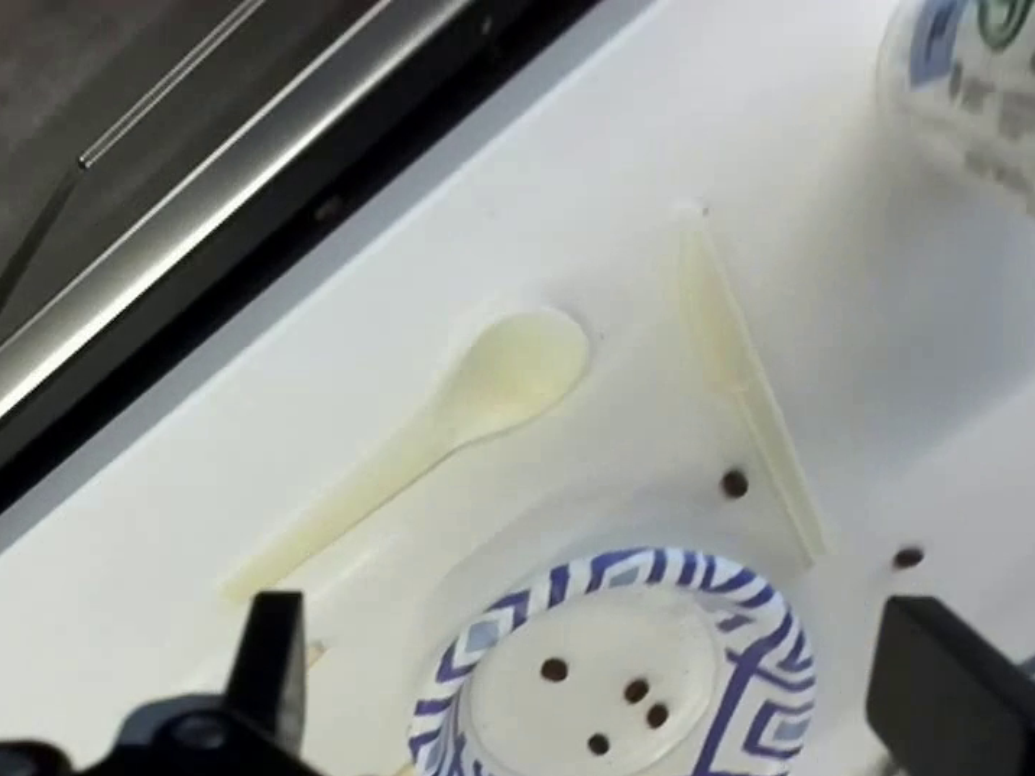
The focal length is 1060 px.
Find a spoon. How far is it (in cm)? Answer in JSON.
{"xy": [516, 373], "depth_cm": 34.5}
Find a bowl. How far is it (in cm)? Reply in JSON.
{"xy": [613, 713], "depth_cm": 41.4}
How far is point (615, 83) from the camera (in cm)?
30.9
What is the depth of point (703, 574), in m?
0.351
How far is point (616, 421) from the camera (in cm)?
35.7
